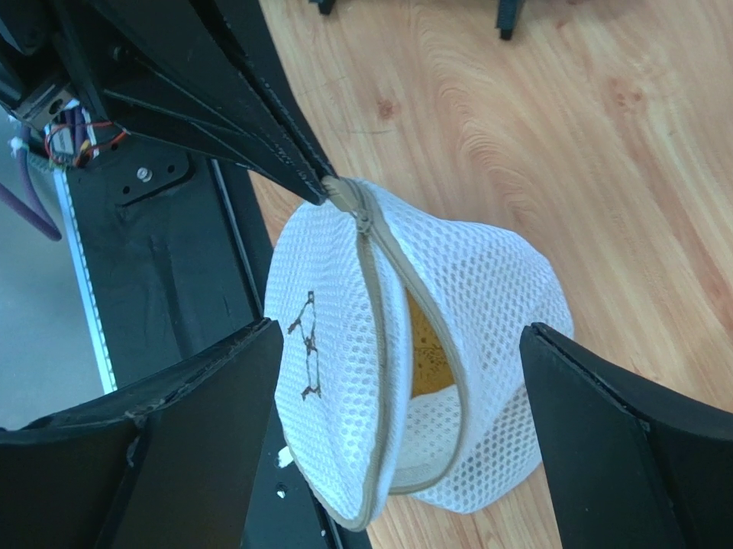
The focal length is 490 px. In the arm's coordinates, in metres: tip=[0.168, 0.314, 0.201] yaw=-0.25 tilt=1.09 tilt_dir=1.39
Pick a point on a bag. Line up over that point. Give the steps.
Bag: pixel (405, 296)
Where the gripper would land: (411, 336)
Offset right in the image ≈ -0.003 m
Offset up in the image ≈ 0.015 m
Image right, in the arm's axes = (cos(yaw), sin(yaw)) = (cos(-0.25), sin(-0.25)) = (0.969, -0.247)
Image up, in the arm's axes = (-sin(yaw), cos(yaw)) = (0.247, 0.969)
Move = offset right · image right + offset up · image up = -0.003 · (0.969, -0.247) + 0.015 · (0.247, 0.969) = (0.001, 0.015) m
Target = tip + move = (0.168, 0.314) + (0.001, 0.015) = (0.169, 0.329) m
Distance to move = √(0.001² + 0.015²) = 0.015 m
Lined up before moving (within 0.02 m)? 0.015 < 0.02, so yes
